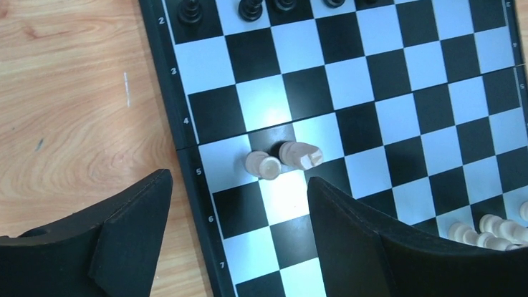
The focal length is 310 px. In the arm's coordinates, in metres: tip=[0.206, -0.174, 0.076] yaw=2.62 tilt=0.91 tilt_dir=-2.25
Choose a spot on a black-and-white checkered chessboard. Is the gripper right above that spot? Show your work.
Black-and-white checkered chessboard: at (385, 81)
Where the gripper would land: (224, 172)
Offset right in the image ≈ 0.114 m
Offset up in the image ≈ 0.065 m
Image right, in the arm's axes = (cos(yaw), sin(yaw)) = (cos(2.62), sin(2.62)) = (-0.867, 0.498)
Image up, in the arm's axes = (-sin(yaw), cos(yaw)) = (-0.498, -0.867)
Move = offset right · image right + offset up · image up = 0.114 · (-0.867, 0.498) + 0.065 · (-0.498, -0.867) = (-0.131, 0.000) m
New position = tip + move = (0.206, -0.174) + (-0.131, 0.000) = (0.075, -0.174) m
Distance to move = √((-0.131)² + 0.000²) = 0.131 m
Lined up (within 0.02 m)? 0.131 ≥ 0.02, so no
